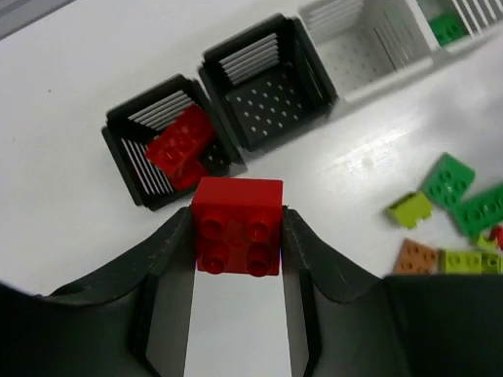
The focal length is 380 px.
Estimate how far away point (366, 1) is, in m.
0.324
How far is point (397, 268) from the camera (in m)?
0.363
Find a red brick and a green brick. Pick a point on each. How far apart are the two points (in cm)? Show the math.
Red brick: at (238, 225), depth ≈ 13.4 cm
Green brick: at (446, 28), depth ≈ 35.9 cm
Gap across the image ≈ 24.1 cm
Depth gap = 35.9 - 13.4 = 22.5 cm
Total distance = √(gap across the image² + depth gap²) = √(24.1² + 22.5²) = 33.0 cm
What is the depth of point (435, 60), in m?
0.286
